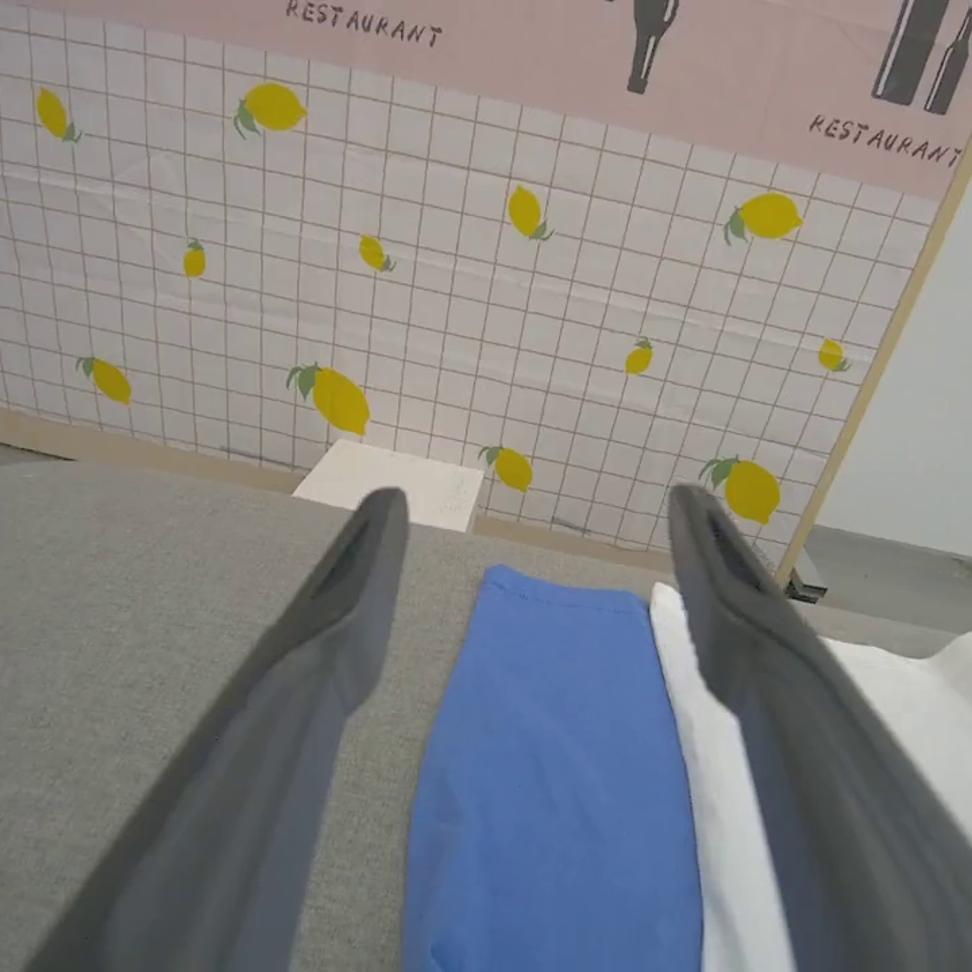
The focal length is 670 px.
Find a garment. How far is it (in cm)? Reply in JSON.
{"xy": [725, 855], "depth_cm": 26.2}
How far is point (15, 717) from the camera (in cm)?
26.9
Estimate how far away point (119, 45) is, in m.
0.77
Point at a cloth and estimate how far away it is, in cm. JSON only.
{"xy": [551, 875], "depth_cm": 24.7}
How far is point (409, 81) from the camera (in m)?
0.76
